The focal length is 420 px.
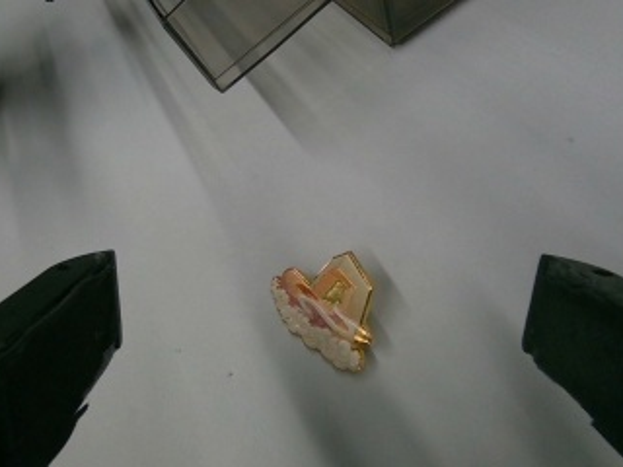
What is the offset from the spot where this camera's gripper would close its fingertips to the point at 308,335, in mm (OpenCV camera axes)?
(-1, 24, 15)

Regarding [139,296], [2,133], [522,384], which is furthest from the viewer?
[2,133]

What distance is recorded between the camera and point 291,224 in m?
0.149

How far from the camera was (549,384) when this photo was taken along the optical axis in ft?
0.348

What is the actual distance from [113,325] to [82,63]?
0.232 metres

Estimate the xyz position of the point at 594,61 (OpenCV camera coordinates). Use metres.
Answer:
(0.089, -0.054, 0.140)

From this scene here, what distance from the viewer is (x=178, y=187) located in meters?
0.175

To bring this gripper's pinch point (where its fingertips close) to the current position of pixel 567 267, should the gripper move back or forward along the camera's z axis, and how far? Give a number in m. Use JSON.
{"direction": "back", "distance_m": 0.034}

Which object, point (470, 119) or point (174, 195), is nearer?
point (470, 119)

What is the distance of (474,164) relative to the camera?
137 millimetres

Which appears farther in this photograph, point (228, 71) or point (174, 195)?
point (174, 195)

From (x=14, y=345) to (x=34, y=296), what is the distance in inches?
0.42

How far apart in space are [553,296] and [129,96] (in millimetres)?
211

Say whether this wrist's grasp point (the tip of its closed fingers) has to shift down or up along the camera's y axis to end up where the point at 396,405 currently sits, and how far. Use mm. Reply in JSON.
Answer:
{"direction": "down", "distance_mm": 39}

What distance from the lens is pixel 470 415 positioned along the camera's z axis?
10.8 centimetres

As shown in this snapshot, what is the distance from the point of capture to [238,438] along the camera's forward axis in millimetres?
124

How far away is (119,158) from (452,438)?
17.7 centimetres

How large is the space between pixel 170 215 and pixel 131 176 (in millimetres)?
36

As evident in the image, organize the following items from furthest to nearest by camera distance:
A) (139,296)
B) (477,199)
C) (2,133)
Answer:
1. (2,133)
2. (139,296)
3. (477,199)

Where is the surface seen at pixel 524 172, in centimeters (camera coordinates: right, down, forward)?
(6.3, -1.8, 13.1)

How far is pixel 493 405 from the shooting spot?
107 mm

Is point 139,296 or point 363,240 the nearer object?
point 363,240

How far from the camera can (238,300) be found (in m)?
0.143

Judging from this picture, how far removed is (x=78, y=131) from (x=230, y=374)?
164 millimetres

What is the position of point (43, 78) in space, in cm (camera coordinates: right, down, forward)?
(-16.9, -9.8, 25.3)

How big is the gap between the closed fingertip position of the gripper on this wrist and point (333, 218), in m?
0.035

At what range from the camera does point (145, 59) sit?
224mm
